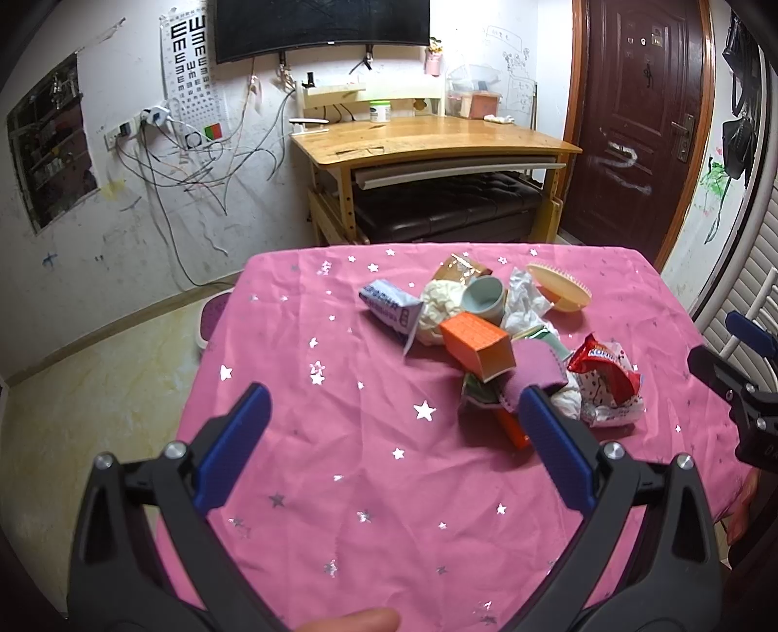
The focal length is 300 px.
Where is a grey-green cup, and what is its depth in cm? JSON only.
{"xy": [483, 298], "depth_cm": 21.9}
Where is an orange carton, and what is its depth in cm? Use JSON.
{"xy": [479, 344], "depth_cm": 16.7}
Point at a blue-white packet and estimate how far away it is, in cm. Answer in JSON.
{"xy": [390, 307], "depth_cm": 24.6}
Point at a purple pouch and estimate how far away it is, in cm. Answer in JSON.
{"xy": [534, 372], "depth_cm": 16.6}
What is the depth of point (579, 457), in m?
0.066
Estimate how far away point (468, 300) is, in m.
0.222
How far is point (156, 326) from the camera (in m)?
1.270
